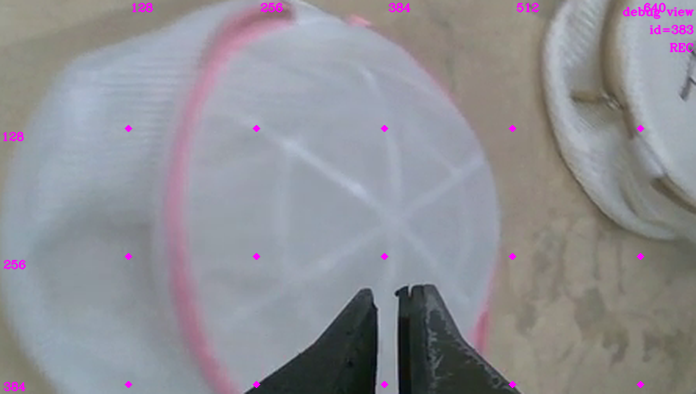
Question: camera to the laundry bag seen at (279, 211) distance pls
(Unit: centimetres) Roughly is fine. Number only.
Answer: 22

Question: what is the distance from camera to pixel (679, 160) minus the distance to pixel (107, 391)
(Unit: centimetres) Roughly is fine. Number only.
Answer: 12

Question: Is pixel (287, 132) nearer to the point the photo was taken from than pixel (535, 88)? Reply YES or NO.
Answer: YES

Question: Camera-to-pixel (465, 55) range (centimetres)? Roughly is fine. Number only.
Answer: 32

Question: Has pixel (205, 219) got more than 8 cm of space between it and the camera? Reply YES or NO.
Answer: YES

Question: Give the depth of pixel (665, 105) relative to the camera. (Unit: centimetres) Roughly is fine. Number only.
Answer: 33

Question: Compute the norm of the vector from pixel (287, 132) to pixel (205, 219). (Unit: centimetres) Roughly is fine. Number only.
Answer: 4

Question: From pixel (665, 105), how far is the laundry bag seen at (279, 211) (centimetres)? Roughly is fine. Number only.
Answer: 22

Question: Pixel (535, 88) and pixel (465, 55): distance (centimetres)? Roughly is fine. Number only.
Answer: 5

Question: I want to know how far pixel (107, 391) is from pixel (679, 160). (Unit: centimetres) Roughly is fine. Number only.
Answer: 28

